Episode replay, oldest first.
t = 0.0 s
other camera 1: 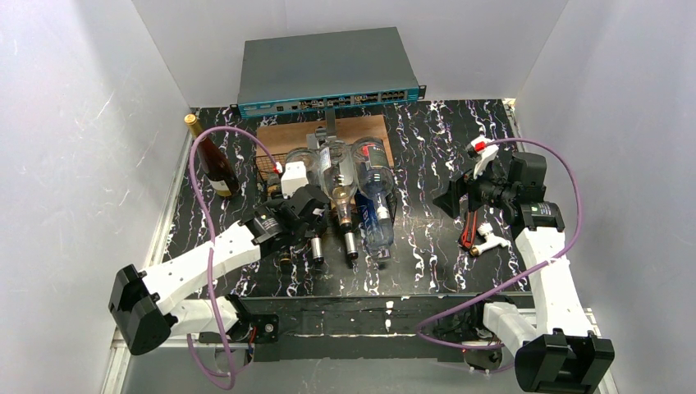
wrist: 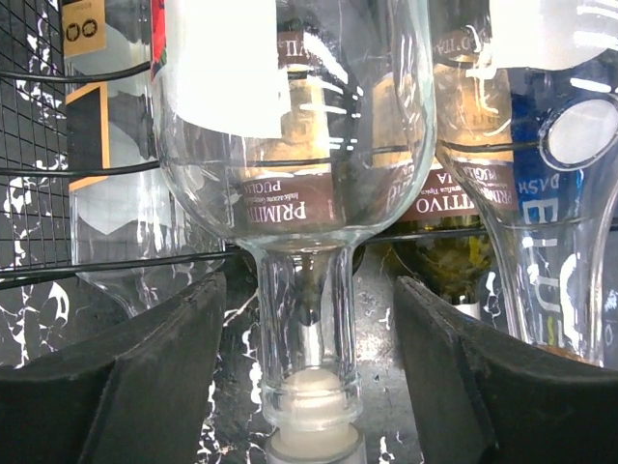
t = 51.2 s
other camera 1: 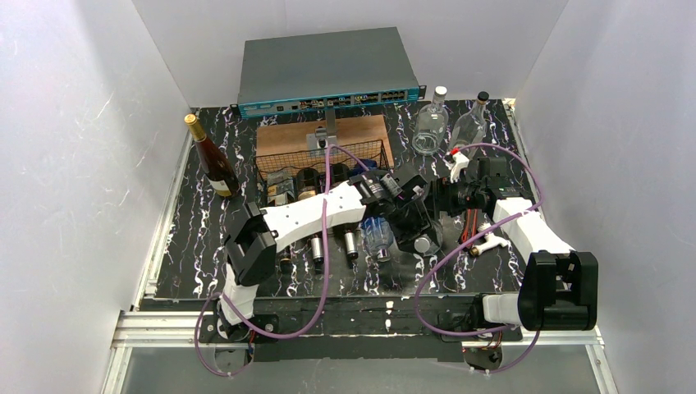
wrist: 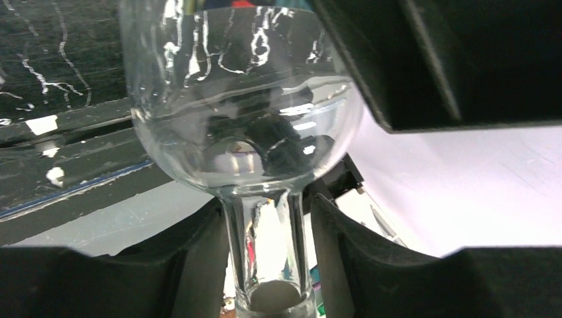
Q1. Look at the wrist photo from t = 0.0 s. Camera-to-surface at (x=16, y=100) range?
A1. About 0.278 metres from the camera.

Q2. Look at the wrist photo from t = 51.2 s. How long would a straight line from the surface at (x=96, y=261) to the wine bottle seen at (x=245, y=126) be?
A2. 0.053 metres or so.

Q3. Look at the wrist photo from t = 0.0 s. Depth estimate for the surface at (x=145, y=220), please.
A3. Somewhere near 0.212 metres.

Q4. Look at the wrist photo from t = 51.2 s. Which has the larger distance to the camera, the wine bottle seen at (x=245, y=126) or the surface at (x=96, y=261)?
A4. The wine bottle seen at (x=245, y=126) is further away.

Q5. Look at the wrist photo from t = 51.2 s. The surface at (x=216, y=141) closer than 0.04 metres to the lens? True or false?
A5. false

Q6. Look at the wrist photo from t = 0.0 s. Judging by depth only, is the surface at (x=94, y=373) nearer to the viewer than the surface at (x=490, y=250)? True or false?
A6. true

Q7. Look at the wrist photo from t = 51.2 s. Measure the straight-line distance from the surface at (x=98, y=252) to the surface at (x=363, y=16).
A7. approx 0.466 metres

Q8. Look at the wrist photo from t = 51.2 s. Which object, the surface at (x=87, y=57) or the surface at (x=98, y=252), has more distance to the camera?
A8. The surface at (x=98, y=252) sits farther back.

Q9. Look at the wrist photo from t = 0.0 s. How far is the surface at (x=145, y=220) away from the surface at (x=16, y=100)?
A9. Roughly 0.154 metres in a straight line.

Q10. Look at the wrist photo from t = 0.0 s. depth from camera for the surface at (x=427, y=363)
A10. It's roughly 0.108 metres from the lens.

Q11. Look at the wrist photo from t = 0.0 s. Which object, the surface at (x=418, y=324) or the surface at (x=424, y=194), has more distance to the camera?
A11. The surface at (x=424, y=194).

